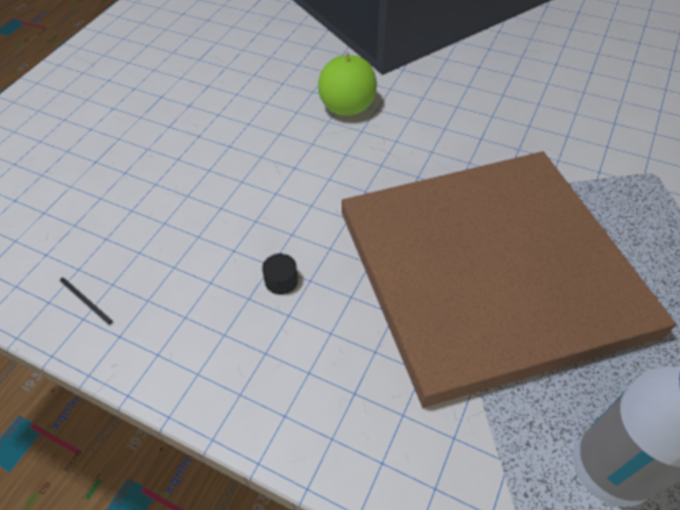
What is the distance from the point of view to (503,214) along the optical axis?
1.631 ft

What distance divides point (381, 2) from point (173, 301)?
372 millimetres

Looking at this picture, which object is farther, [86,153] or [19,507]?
[19,507]

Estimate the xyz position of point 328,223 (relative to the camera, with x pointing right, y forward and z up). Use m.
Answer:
(-0.011, 0.522, 0.029)

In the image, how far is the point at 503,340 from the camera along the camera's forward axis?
0.42 m

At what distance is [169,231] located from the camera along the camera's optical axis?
0.52 m

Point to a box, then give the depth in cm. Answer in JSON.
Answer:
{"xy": [497, 276], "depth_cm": 45.7}

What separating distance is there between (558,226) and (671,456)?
229mm

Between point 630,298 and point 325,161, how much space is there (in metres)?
0.30

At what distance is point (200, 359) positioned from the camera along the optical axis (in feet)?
1.44

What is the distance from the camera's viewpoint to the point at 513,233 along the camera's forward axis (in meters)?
0.48

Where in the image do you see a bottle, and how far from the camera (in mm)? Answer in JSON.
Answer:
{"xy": [663, 429], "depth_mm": 296}

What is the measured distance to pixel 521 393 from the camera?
42.0 centimetres

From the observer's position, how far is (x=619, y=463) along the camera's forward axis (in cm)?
33.4

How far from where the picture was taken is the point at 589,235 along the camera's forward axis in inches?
18.96

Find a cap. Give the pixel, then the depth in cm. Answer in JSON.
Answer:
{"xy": [280, 274], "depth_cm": 46.2}

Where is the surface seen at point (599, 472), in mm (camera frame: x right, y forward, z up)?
(161, 357, -136)

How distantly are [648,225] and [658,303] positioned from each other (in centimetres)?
10.4
